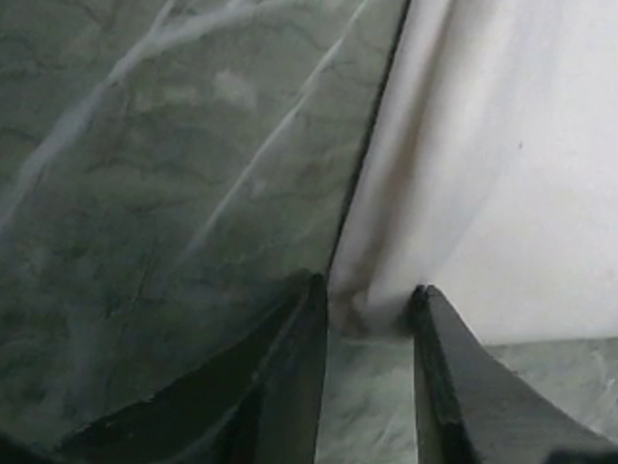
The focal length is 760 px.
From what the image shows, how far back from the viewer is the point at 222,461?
7.6 cm

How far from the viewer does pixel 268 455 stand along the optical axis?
0.325ft

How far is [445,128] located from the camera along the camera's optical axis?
144 millimetres

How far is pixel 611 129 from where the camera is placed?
0.575ft

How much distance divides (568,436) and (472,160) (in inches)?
3.23

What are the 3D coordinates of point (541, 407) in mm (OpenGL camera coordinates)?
(28, -21, -87)

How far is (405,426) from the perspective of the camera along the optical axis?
0.19m

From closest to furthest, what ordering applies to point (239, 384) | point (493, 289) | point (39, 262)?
point (239, 384), point (39, 262), point (493, 289)

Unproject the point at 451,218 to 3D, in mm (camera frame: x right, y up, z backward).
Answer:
(30, 3, -153)

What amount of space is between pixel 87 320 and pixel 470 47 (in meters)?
0.08

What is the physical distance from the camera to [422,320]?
0.430ft

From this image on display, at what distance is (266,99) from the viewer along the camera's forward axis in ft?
0.43

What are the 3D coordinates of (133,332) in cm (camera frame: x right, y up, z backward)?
(-2.9, -1.7, -13.3)

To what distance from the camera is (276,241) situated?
0.14m

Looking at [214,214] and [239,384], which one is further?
[214,214]

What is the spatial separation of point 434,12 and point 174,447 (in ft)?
0.33

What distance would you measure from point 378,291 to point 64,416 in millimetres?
61

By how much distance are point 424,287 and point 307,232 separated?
1.01 inches

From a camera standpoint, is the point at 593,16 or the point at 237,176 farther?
the point at 593,16

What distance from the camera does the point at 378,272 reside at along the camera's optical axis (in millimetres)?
151

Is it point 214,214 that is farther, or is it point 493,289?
point 493,289

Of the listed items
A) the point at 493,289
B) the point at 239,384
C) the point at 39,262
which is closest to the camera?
the point at 239,384
